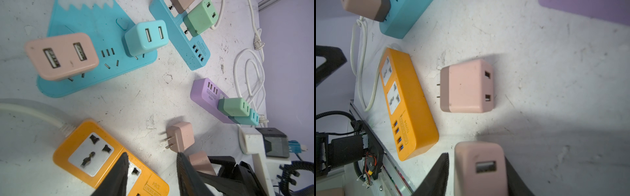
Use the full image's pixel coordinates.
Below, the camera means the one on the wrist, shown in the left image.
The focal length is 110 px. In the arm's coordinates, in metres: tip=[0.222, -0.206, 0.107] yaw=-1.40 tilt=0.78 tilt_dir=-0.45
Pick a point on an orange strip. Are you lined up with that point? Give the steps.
Orange strip: pixel (64, 152)
Where the gripper would land, going straight down: (123, 139)
Error right in the image ≈ -0.068 m
Error up in the image ≈ 0.001 m
Image right, in the arm's axes = (cos(yaw), sin(yaw)) = (cos(-1.40), sin(-1.40)) = (0.170, -0.985)
Image up, in the arm's axes = (-sin(yaw), cos(yaw)) = (0.985, 0.170)
Move = error right × image right + error up × image up = -0.068 × (0.170, -0.985) + 0.001 × (0.985, 0.170) = (-0.011, 0.067) m
New position = tip + move = (0.222, -0.206) + (-0.011, 0.067) = (0.211, -0.139) m
Distance to move = √((-0.011)² + 0.067²) = 0.068 m
Lined up (within 0.02 m)? 0.068 ≥ 0.02, so no
